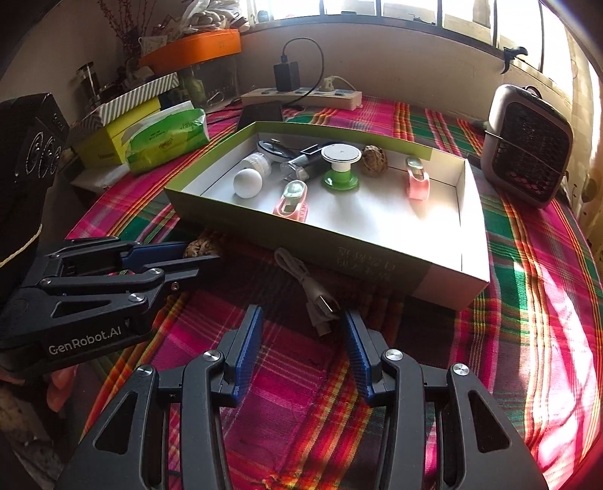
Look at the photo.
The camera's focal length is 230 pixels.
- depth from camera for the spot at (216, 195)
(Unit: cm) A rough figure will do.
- 21cm.
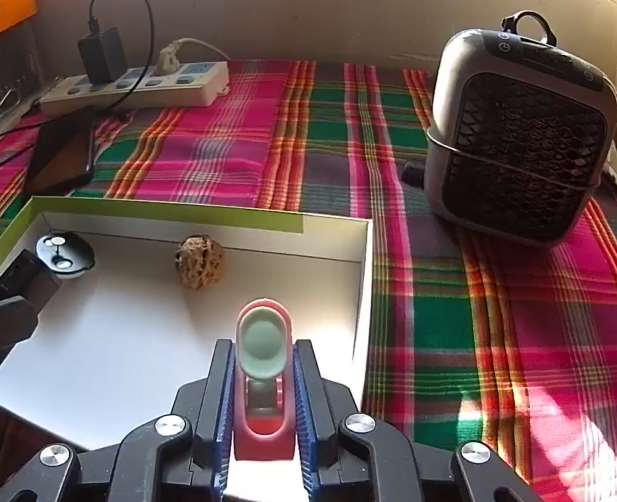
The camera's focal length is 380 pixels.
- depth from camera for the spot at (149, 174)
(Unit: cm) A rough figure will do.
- 29cm.
